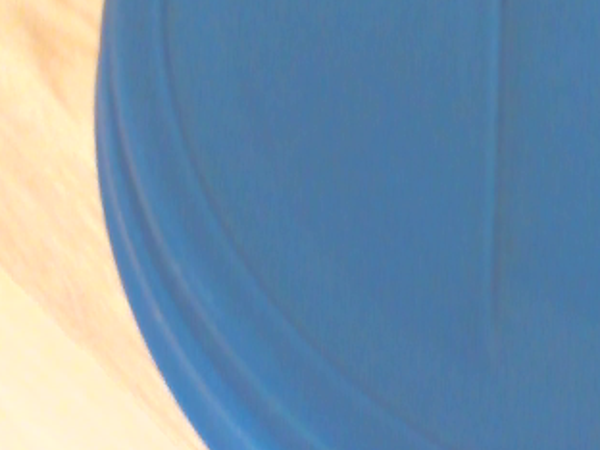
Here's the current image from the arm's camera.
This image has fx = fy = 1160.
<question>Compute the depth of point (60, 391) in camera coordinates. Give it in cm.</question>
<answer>Around 40.2 centimeters.</answer>
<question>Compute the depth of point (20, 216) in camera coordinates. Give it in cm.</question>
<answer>Around 40.3 centimeters.</answer>
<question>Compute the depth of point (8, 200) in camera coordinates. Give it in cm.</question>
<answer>Around 40.3 centimeters.</answer>
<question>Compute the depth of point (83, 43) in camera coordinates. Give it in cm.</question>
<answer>Around 40.5 centimeters.</answer>
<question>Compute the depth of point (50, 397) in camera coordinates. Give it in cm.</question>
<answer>Around 40.2 centimeters.</answer>
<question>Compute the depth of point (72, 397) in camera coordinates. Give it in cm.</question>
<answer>Around 40.2 centimeters.</answer>
